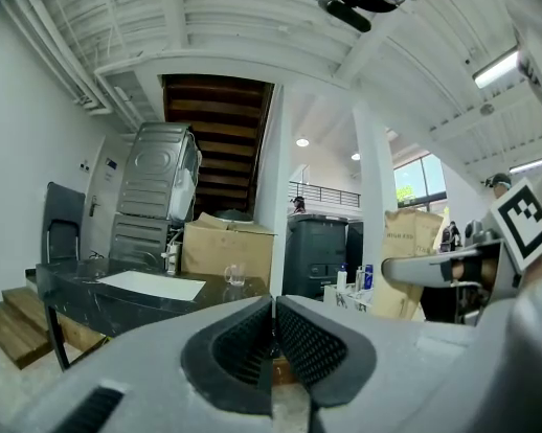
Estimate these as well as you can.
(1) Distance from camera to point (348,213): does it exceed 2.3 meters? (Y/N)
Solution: Y.
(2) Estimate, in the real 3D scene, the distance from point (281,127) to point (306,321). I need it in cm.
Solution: Around 149.5 centimeters, point to point.
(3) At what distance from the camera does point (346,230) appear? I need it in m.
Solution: Maybe 1.637 meters.
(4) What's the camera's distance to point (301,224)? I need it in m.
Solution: The depth is 1.360 meters.
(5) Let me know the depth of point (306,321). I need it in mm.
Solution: Maybe 70 millimeters.
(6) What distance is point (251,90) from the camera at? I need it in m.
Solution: It's about 1.528 meters away.
